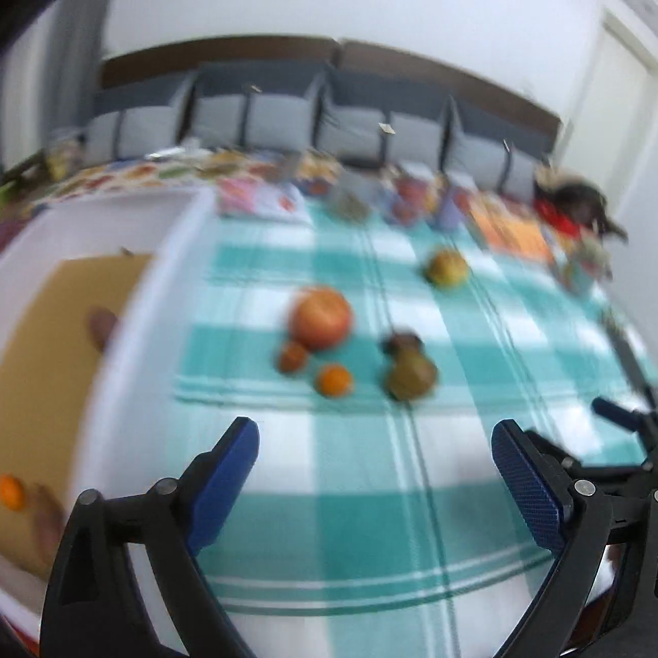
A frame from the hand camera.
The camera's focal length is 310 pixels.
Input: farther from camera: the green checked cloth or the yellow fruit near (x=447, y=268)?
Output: the yellow fruit
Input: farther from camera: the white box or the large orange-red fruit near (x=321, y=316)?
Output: the large orange-red fruit
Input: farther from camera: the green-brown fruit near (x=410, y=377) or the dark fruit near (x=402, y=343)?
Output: the dark fruit
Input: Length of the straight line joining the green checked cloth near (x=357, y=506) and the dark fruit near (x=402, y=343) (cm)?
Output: around 16.8 cm
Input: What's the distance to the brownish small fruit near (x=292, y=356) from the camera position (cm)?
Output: around 28.2 cm
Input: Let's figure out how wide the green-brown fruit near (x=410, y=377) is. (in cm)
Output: around 4.3 cm
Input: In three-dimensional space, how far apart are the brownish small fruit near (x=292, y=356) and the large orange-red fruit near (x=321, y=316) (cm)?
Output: around 4.6 cm
